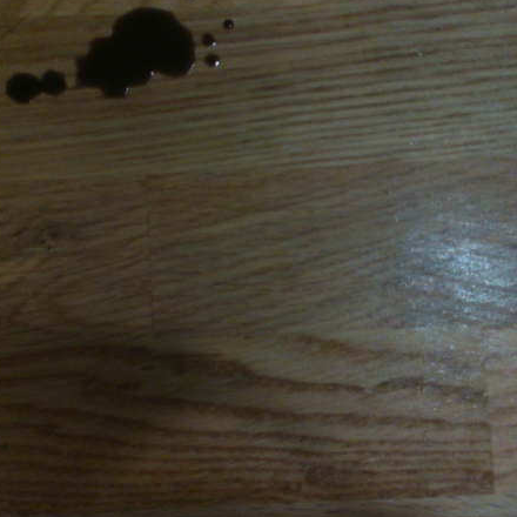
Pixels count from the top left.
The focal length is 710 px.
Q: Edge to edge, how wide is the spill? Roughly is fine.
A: 2 cm.
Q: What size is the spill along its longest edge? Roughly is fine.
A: 4 cm.
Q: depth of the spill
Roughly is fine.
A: 22 cm.
